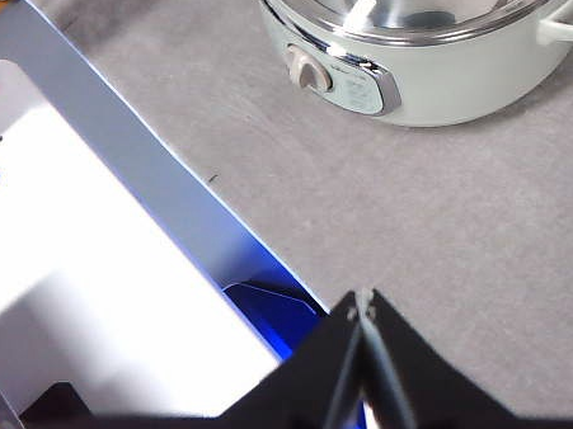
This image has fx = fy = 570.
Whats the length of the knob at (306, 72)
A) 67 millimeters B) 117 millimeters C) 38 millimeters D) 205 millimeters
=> C)
